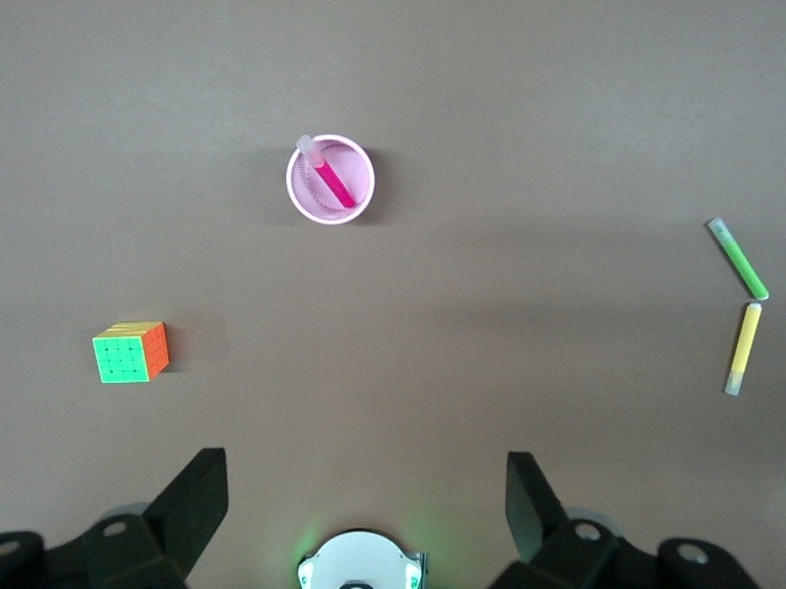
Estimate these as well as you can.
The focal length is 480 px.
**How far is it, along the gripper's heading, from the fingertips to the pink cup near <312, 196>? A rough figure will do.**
Around 42 cm forward.

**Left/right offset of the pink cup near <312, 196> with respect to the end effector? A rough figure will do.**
Maybe 9 cm left.

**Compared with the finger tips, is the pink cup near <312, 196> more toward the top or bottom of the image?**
The pink cup near <312, 196> is nearer the top of the image than the finger tips.

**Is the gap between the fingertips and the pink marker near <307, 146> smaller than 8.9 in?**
no

